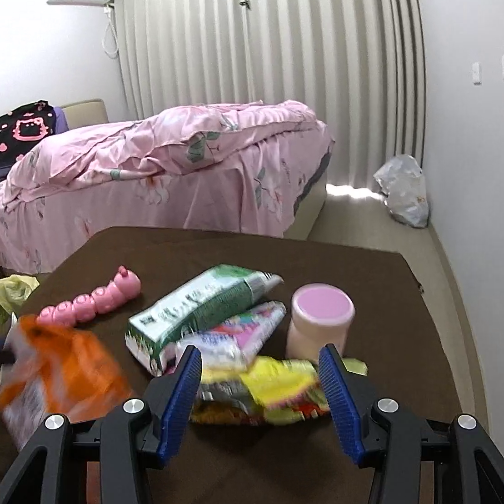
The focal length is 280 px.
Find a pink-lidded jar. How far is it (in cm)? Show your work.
Position in the image: (323, 311)
Edges: (316, 362), (325, 284)
Size in the image = √((325 − 316)² + (362 − 284)²) = 79 px
Real size ≈ 6.5 cm
Depth = focal length × real size / size in the image = 280 × 6.5 / 79 = 23.0 cm
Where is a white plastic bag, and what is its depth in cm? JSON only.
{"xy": [401, 182], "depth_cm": 147.8}
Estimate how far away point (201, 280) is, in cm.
29.1
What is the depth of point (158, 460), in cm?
6.0
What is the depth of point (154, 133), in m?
0.51
